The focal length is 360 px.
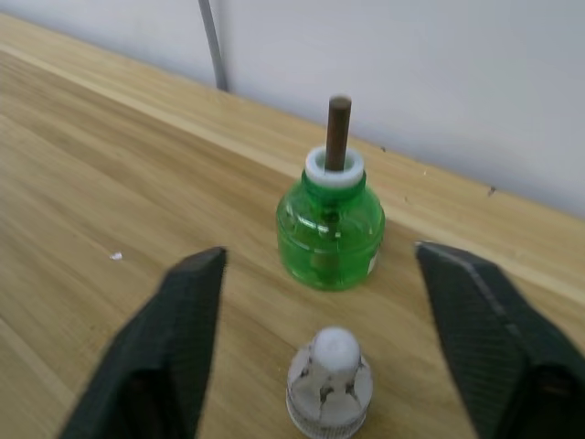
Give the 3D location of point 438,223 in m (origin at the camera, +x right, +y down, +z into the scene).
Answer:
(0.070, 0.001, 0.172)

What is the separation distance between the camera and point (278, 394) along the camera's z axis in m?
0.12

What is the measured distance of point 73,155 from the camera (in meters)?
0.21

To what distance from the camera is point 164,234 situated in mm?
164

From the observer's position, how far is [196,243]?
0.525ft

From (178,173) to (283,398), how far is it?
130mm

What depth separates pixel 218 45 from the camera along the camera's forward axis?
27.1cm

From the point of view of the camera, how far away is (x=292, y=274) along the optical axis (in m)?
0.15

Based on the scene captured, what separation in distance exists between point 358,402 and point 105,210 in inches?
5.74

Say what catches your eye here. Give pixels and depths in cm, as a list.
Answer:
- small cap (329, 379): 9.8 cm

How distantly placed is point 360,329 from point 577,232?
0.12m

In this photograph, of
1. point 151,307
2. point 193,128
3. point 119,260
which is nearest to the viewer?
point 151,307

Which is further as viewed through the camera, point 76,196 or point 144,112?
point 144,112

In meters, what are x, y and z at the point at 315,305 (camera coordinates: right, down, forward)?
(0.009, 0.032, 0.139)

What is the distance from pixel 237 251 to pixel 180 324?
0.10 meters

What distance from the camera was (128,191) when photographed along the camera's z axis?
184mm

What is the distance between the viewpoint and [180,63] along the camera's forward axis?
307mm

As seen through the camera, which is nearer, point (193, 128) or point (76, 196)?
point (76, 196)
